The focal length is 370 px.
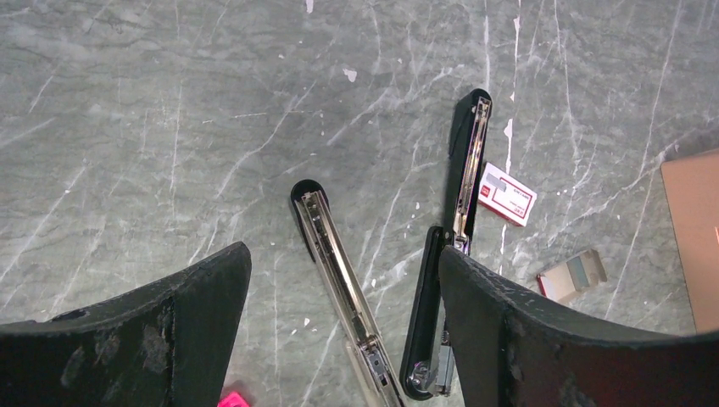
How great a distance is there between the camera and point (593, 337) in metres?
0.060

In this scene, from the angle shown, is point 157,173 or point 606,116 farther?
point 606,116

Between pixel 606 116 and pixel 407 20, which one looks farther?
pixel 606 116

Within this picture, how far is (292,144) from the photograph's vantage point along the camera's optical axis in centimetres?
31.4

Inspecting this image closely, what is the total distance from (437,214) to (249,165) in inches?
7.03

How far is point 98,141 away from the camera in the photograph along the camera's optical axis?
0.270 m

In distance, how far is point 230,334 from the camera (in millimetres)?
126

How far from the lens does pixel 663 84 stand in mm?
466

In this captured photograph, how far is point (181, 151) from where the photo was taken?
0.940 ft

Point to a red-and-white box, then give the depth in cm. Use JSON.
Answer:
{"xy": [507, 193], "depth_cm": 36.6}

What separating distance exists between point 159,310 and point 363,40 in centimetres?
31.7

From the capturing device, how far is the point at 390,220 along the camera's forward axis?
337 millimetres

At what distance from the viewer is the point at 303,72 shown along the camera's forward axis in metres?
0.321

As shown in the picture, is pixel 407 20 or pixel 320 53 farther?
pixel 407 20

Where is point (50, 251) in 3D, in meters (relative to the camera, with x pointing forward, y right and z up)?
(0.257, -0.219, -0.032)

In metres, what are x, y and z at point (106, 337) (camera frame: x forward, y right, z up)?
(0.064, -0.045, -0.023)

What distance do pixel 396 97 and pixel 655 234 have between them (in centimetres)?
37.0

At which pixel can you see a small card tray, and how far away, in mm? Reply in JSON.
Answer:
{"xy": [576, 273], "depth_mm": 392}

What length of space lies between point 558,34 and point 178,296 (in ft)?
1.569
